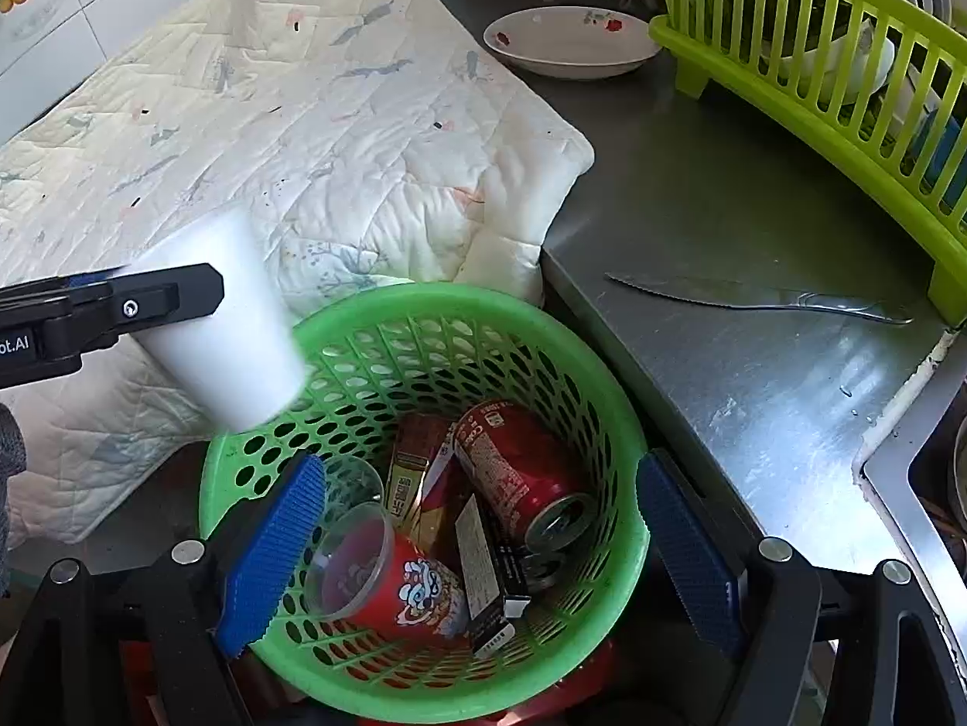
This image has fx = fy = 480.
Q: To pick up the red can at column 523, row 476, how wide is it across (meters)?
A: Looks like 0.066 m.
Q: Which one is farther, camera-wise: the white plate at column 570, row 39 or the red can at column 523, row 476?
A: The white plate is further.
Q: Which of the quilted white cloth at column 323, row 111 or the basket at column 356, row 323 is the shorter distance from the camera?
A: The basket sits closer.
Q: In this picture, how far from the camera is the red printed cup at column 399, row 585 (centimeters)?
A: Close to 26.0 cm.
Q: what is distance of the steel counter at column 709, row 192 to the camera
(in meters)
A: Approximately 0.301 m.
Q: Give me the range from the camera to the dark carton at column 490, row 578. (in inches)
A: About 11.1 in from the camera.
